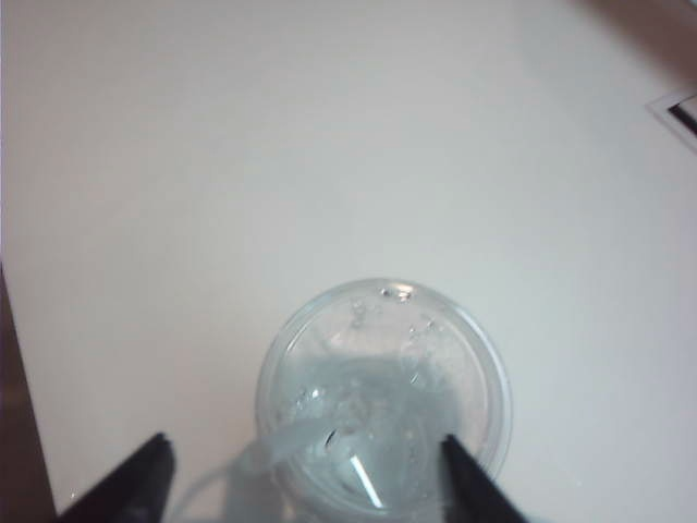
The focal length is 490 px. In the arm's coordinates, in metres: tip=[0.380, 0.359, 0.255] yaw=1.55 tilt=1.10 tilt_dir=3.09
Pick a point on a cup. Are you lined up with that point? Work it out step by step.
Cup: at (382, 399)
Spot straight below the gripper: (315, 497)
Error right in the picture: about 0.022 m
Error up in the picture: about 0.031 m
Picture right, in the arm's axes = (cos(yaw), sin(yaw)) = (cos(1.55), sin(1.55)) = (0.021, 1.000)
Picture up, in the arm's axes = (-sin(yaw), cos(yaw)) = (-1.000, 0.021)
Move = error right * picture right + error up * picture up = 0.022 * (0.021, 1.000) + 0.031 * (-1.000, 0.021) = (-0.031, 0.023) m
Target = tip + move = (0.380, 0.359) + (-0.031, 0.023) = (0.349, 0.382) m
Length of the move = sqrt((-0.031)^2 + 0.023^2) = 0.039 m
Lined up (within 0.02 m)? 0.039 >= 0.02, so no
